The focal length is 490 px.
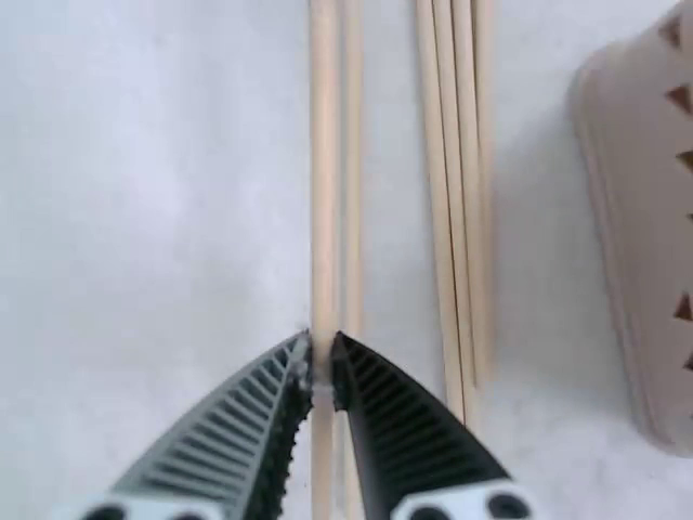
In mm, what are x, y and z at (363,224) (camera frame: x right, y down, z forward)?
(5, -13, 174)

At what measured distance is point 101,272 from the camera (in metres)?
0.182

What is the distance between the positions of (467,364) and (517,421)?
0.028m

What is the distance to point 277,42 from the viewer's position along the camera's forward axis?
170 mm

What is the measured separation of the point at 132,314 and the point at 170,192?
0.048 m

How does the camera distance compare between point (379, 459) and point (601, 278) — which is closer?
point (379, 459)

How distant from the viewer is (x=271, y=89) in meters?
0.172

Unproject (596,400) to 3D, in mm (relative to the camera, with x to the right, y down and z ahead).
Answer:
(88, 49, 175)

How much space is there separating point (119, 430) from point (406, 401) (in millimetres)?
133

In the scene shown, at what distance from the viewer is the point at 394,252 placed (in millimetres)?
175

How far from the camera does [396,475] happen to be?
3.34 inches

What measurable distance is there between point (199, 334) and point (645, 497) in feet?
0.565

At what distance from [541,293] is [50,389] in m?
0.186

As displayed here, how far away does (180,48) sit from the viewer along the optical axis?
173 mm

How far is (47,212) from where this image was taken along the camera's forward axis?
183 mm

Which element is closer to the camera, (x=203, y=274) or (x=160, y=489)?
(x=160, y=489)

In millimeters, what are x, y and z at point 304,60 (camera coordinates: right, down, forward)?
(-15, -70, 170)

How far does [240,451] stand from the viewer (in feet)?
0.290

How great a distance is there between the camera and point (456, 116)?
16.8 cm

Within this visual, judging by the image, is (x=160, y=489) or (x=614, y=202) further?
(x=614, y=202)

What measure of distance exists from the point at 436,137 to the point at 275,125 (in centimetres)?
5.7
